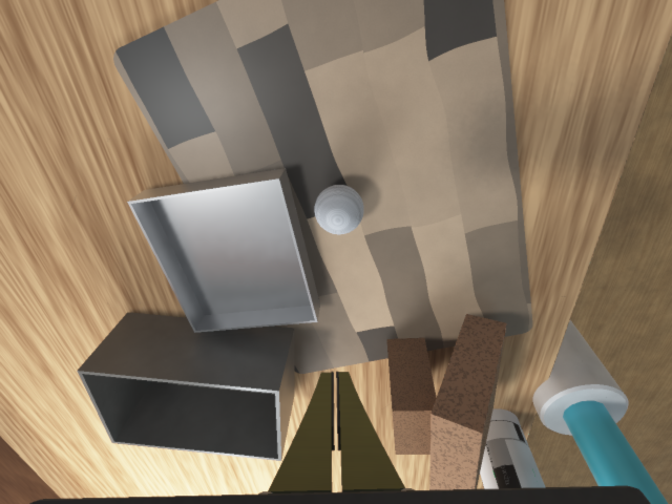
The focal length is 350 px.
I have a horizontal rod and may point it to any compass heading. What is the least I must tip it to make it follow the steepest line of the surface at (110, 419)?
89 deg
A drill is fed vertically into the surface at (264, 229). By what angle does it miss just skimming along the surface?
90 deg
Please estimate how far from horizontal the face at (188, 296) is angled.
89 deg
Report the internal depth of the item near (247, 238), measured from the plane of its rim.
24 millimeters
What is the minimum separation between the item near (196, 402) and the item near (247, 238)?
6 millimeters
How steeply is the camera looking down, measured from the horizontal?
58 deg
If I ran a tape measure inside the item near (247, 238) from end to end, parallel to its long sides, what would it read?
141 millimeters
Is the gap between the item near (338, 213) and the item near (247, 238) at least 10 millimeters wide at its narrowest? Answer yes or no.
yes
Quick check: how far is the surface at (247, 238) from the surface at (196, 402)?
233 millimeters
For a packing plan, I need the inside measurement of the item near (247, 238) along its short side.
125 millimeters
